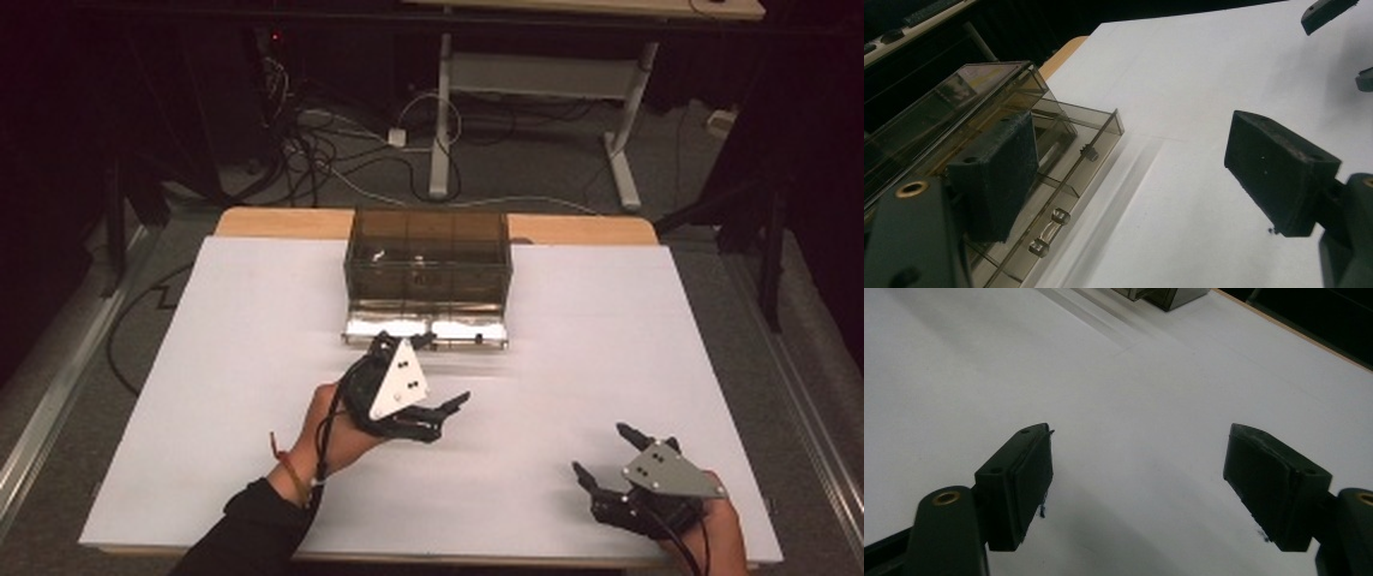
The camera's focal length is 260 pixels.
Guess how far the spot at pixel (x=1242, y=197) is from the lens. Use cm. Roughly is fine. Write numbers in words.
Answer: Twenty-nine centimetres
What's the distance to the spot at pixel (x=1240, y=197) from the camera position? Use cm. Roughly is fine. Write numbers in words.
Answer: Twenty-nine centimetres
